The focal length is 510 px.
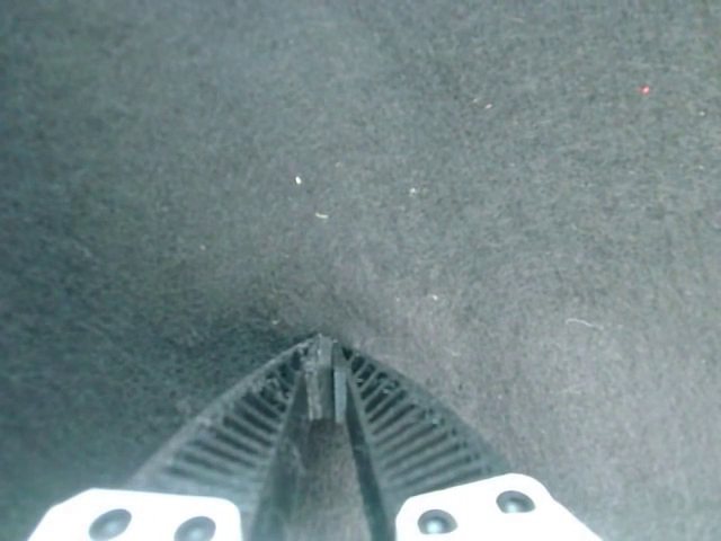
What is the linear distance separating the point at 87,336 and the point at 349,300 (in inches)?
2.68

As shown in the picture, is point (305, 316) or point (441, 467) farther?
point (305, 316)

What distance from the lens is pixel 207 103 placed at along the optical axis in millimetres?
147

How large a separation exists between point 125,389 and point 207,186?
0.058 metres

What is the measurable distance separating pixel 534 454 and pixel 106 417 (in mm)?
116

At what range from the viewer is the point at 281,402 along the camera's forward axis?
0.103m

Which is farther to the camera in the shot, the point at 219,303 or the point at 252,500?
the point at 219,303

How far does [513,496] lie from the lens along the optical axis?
0.260ft

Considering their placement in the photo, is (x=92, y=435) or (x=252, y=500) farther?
(x=92, y=435)

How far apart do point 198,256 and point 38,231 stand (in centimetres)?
4.0

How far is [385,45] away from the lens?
0.155 meters

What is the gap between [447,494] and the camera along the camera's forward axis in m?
0.078

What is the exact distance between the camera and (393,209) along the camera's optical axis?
6.09 inches

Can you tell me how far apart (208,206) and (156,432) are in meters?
0.061

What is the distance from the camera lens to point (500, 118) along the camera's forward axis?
0.531 ft

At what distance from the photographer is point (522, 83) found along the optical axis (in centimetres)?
16.2

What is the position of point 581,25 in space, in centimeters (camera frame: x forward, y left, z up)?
(16.4, -6.7, 7.9)

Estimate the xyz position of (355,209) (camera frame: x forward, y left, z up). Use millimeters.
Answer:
(152, 6, 19)

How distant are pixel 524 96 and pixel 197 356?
0.413 ft

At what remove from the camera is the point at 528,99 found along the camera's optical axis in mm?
163

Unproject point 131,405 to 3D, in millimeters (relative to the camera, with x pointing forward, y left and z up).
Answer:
(130, 62, -34)
